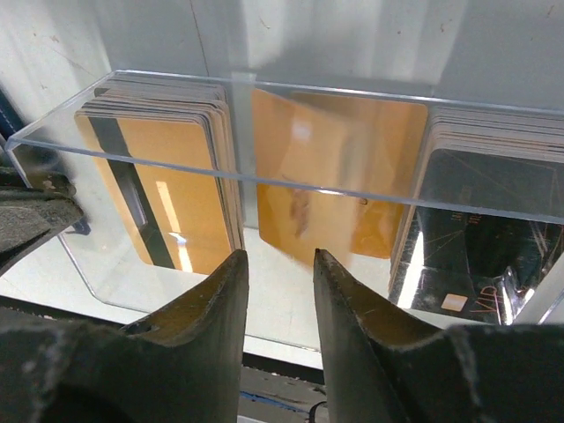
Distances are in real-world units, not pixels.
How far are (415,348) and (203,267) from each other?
156 mm

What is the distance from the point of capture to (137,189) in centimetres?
16.1

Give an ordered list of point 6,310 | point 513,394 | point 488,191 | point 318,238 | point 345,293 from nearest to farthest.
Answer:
point 513,394 → point 345,293 → point 488,191 → point 318,238 → point 6,310

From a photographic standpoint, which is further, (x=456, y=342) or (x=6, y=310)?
(x=6, y=310)

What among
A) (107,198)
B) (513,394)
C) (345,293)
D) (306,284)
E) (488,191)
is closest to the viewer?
(513,394)

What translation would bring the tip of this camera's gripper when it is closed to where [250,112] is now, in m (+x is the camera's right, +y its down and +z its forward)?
(-0.013, -0.060, 0.014)

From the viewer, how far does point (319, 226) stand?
7.66 inches

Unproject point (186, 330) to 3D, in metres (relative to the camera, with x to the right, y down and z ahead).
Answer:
(-0.018, 0.023, 0.073)

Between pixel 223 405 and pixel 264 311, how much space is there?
0.19 meters

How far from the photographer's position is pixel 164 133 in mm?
139

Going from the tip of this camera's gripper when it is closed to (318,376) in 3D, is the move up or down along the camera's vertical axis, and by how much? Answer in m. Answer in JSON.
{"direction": "down", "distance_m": 0.122}

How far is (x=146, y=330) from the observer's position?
72 mm

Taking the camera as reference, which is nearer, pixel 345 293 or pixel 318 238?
pixel 345 293

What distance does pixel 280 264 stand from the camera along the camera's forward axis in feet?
0.76

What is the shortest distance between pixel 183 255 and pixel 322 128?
0.295 feet

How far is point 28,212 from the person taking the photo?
137mm

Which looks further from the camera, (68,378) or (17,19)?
(17,19)

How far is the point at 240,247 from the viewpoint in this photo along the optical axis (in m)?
0.19

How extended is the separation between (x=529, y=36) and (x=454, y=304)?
0.354 feet

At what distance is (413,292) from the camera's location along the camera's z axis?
169 mm

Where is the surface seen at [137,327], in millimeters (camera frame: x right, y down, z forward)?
(-29, 23, 75)

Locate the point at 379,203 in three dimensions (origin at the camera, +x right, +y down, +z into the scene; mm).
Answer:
(45, -4, 174)

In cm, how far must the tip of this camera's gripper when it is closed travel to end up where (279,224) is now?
5.3

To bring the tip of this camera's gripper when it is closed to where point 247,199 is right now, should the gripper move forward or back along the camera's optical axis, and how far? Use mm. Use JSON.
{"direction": "forward", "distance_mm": 51}

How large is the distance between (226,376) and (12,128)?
0.19 metres

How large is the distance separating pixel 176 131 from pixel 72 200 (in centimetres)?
5.2

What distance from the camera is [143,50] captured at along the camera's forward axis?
0.16 m
